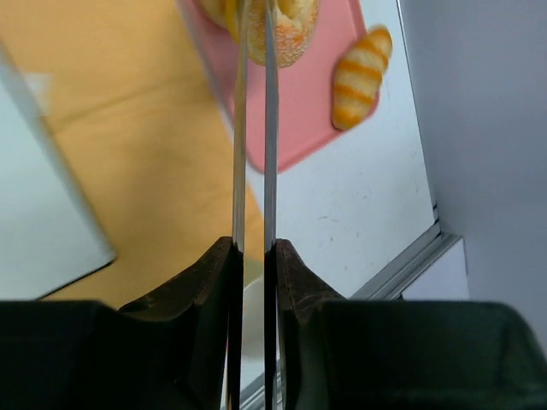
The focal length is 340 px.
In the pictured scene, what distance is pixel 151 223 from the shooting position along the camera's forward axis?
32.1cm

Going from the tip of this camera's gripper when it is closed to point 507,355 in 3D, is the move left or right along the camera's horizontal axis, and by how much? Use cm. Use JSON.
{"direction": "right", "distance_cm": 2.8}

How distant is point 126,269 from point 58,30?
0.679 feet

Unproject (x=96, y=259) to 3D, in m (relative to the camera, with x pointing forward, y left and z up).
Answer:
(0.290, 0.148, -0.044)

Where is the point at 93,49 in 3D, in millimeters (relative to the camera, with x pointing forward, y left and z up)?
(274, 143, 131)

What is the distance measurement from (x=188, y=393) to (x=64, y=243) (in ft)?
0.829

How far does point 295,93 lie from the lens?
0.390 m

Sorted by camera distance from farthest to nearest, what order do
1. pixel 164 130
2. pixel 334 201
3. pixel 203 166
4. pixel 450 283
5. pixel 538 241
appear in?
pixel 450 283 > pixel 538 241 > pixel 334 201 > pixel 203 166 > pixel 164 130

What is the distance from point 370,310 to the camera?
0.034m

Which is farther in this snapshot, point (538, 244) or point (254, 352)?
point (538, 244)

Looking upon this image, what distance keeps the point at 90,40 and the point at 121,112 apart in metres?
0.060

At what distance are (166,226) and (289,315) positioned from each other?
0.919ft

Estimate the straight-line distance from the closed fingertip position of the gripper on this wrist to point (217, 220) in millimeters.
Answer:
216

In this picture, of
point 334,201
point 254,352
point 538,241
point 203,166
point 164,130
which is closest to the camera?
point 164,130

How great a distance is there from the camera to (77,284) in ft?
0.961

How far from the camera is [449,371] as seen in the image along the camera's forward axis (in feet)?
0.098

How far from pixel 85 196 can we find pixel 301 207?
0.790 feet

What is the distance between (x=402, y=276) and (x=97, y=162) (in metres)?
0.502

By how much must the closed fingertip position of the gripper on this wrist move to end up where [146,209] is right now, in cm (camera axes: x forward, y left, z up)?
(16.7, 10.9, 1.5)

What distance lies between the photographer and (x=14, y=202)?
0.255m

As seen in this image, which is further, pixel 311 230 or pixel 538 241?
pixel 538 241

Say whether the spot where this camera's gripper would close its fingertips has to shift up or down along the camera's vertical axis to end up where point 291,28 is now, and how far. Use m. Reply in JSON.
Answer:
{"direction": "up", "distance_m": 0.145}

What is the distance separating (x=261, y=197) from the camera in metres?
0.385

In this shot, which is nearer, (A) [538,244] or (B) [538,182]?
(B) [538,182]

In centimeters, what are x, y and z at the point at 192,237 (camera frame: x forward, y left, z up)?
(34.7, 7.7, -3.0)

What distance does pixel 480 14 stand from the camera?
453 millimetres

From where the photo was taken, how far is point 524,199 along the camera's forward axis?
52.1cm
